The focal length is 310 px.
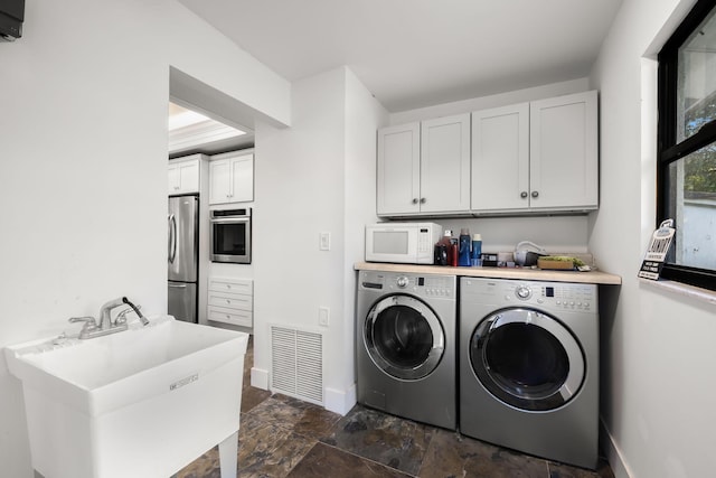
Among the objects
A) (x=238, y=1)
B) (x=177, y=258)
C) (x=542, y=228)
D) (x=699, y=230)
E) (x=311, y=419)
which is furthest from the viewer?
(x=177, y=258)

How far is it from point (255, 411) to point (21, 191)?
176cm

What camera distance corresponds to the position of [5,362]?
3.24 feet

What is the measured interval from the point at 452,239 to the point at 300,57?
1.64m

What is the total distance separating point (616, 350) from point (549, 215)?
1069 mm

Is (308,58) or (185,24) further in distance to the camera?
(308,58)

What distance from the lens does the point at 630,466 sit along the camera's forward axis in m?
1.37

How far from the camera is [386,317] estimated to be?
207 cm

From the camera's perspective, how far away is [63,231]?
1125 mm

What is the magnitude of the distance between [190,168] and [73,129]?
9.14 ft

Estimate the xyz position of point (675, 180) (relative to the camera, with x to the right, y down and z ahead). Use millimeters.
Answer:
(1238, -227, 1192)

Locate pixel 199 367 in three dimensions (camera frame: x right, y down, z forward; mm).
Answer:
(-537, 436, 1036)

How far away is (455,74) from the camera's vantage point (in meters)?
2.21

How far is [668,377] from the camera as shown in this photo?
1085 millimetres

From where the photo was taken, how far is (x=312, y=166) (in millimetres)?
2199

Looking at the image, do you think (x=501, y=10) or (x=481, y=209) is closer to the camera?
(x=501, y=10)

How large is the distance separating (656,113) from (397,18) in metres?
1.29

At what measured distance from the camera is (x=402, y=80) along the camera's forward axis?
229cm

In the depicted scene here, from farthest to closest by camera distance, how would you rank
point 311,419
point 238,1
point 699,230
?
point 311,419 > point 238,1 > point 699,230

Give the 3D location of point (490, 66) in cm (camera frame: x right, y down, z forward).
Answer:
(91, -119, 210)

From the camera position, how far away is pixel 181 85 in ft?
5.87

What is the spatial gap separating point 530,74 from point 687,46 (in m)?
1.14

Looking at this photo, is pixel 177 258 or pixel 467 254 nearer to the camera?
pixel 467 254
